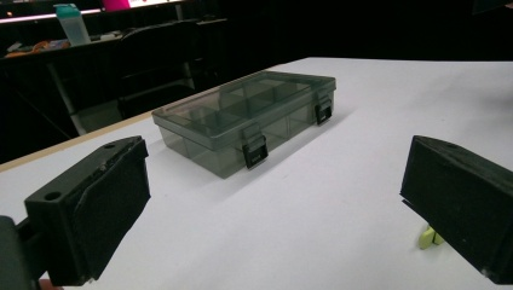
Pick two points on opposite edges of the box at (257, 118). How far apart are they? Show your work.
Physical size ≈ 21.5 cm
Edge pixels: (175, 149), (335, 89)
Apparent size = √((335 - 175)² + (149 - 89)²) = 171 px
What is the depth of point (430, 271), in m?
0.147
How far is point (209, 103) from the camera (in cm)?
36.7
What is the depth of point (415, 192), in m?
0.085
